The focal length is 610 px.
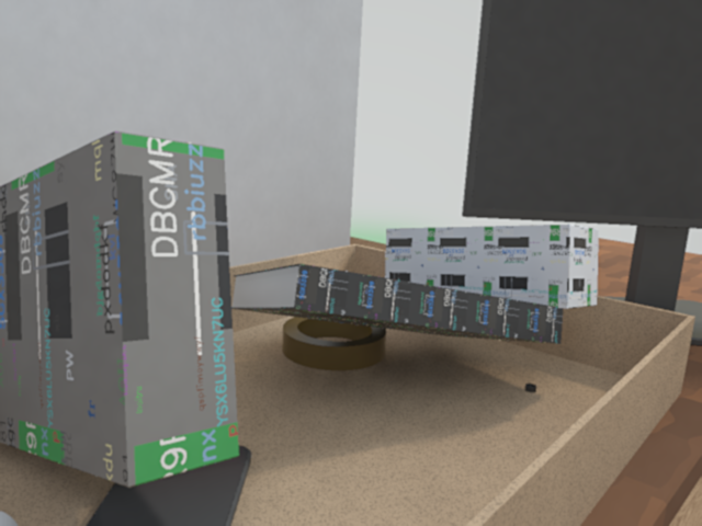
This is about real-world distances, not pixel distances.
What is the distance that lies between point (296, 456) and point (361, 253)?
1.307 feet

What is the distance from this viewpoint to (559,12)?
69.3 centimetres

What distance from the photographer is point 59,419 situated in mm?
319

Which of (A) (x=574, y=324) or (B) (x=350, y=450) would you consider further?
(A) (x=574, y=324)

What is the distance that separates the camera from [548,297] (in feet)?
1.700

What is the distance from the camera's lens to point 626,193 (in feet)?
2.435

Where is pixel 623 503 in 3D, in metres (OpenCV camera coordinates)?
(0.176, 0.155, 0.394)

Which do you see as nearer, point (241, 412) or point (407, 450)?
point (407, 450)

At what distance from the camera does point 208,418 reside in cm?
30.2

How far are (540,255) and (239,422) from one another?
0.284 metres

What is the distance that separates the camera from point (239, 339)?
0.638 metres

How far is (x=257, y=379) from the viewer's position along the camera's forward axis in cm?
54.2

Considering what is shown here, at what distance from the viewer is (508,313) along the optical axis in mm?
488

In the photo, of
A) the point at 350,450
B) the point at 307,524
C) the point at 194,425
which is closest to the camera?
the point at 194,425

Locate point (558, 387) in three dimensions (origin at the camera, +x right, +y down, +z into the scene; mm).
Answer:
(191, 114, 561)

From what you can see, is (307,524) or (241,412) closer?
(307,524)

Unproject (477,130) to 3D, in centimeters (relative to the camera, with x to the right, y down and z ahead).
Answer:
(15.0, -15.6, 72.1)

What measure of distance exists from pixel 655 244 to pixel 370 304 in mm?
502

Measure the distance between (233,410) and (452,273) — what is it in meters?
0.317

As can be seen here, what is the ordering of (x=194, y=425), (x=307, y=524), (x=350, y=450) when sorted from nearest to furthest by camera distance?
1. (x=194, y=425)
2. (x=307, y=524)
3. (x=350, y=450)

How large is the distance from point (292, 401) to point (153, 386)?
0.765 feet

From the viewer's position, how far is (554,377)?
0.583 m

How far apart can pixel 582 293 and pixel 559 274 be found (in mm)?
37
